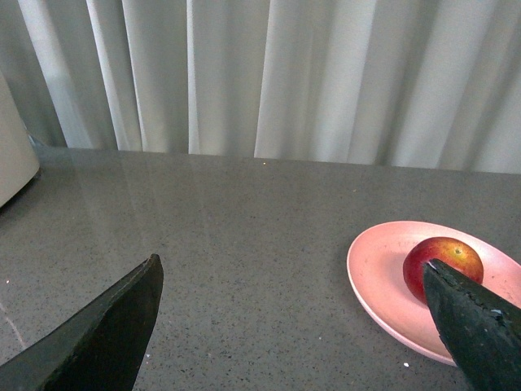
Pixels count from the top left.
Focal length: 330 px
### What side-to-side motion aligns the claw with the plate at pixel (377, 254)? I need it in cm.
Roughly 15.6 centimeters to the right.

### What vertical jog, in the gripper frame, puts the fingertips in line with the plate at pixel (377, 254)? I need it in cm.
Go 22.3 centimeters down.

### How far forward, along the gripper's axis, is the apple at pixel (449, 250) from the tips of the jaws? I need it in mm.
205 millimeters along the approach axis.

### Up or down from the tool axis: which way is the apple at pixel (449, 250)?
It's down.

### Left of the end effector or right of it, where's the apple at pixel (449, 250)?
I'm going with right.

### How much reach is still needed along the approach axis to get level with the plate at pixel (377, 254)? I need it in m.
That'd be 0.277 meters.

